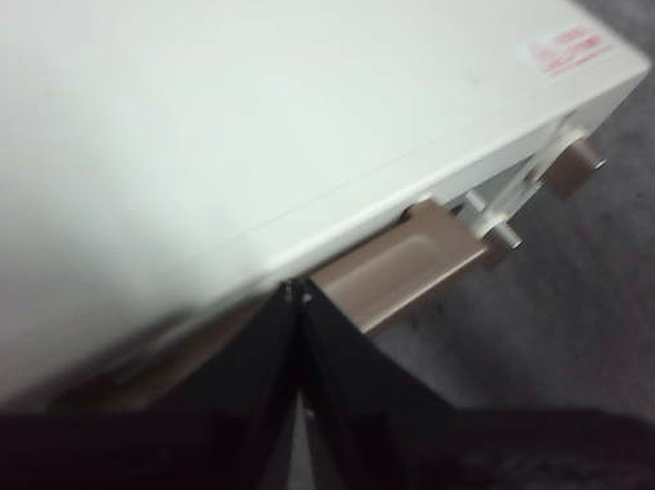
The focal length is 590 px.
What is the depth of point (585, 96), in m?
0.243
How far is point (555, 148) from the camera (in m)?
0.277
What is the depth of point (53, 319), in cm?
13.9
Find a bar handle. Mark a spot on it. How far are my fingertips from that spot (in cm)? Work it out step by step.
Where the fingertips would meet: at (302, 321), depth: about 12.3 cm
Bar handle: at (413, 257), depth: about 18.6 cm
Ahead = object depth - fingertip depth = 18.6 - 12.3 = 6.3 cm
Right of the fingertips: about 3.5 cm
Down from the fingertips: about -0.5 cm
Distance = sqrt(ahead^2 + right^2 + down^2) = sqrt(6.3^2 + 3.5^2 + (-0.5)^2) = 7.2 cm
